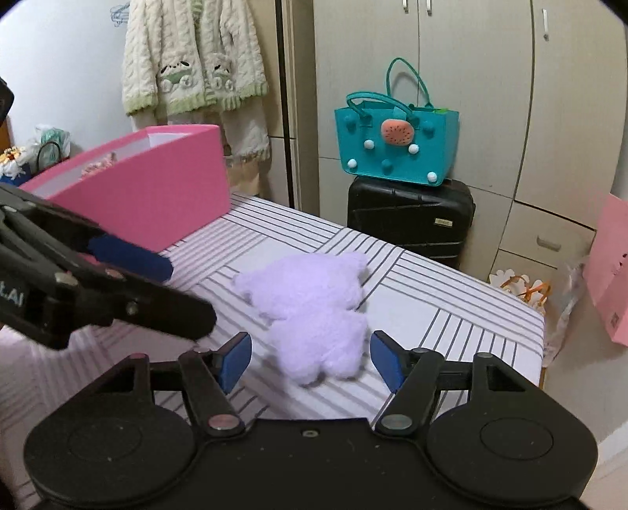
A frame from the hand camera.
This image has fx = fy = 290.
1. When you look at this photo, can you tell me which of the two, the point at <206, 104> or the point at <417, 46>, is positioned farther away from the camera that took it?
The more distant is the point at <206, 104>.
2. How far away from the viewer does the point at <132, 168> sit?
It's about 0.224 metres away.
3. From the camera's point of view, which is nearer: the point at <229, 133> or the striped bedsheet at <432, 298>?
That would be the striped bedsheet at <432, 298>.
